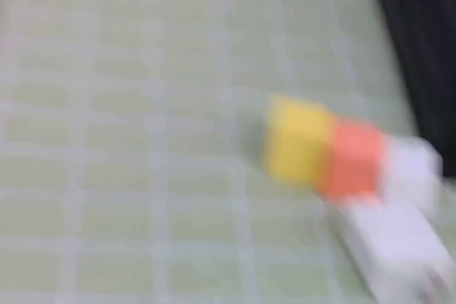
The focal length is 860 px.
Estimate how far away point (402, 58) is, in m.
0.666
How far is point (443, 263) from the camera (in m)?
0.484
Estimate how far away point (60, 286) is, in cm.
45.0
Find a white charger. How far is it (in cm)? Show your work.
Location: (405, 266)
Opposite edges: (370, 200), (426, 301)
Span in the image = √((426 − 370)² + (301 − 200)²) = 115 px
Physical span ≈ 6.8 cm
Distance = focal length × physical span / span in the image = 860 × 6.8 / 115 = 50.9 cm
